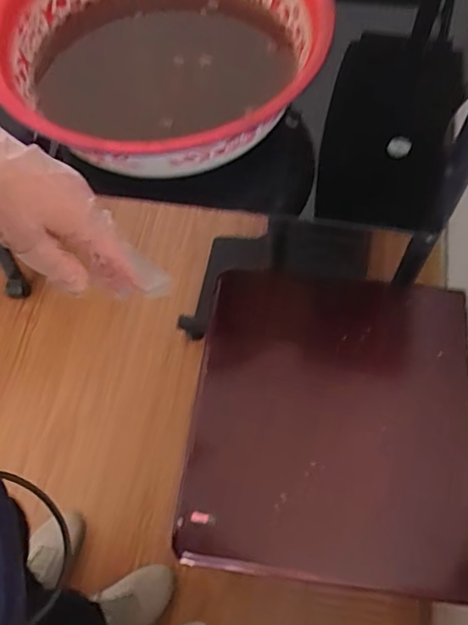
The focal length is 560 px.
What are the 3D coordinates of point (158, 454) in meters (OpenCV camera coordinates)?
(-0.182, 0.341, 1.340)

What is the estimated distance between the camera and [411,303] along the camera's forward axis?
79.5 centimetres

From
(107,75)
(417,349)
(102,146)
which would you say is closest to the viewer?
(102,146)

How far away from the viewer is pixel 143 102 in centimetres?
67.2

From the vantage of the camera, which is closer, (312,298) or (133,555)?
(312,298)

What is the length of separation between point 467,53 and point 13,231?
3.701ft

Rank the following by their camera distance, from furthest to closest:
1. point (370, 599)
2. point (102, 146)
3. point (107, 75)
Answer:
point (370, 599) → point (107, 75) → point (102, 146)

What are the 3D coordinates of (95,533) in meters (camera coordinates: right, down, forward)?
(-0.304, 0.485, 1.230)

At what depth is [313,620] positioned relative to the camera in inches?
44.38

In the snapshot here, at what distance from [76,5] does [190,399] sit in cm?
92.1

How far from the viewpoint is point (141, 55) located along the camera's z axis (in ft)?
2.261

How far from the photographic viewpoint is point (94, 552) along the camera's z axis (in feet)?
3.948

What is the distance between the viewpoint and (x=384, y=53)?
128.6 cm

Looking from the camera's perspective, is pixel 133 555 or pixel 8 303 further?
pixel 8 303

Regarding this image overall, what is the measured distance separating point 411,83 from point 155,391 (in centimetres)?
97.1

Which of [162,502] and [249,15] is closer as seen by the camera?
[249,15]

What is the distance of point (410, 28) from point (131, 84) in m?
0.811

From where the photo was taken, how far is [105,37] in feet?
2.322

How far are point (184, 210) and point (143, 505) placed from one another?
776mm

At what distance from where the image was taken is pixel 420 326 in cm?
79.3

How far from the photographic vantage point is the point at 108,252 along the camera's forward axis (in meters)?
0.413

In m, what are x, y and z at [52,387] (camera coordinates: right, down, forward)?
(-0.452, 0.187, 1.396)

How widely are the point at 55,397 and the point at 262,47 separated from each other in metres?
0.997
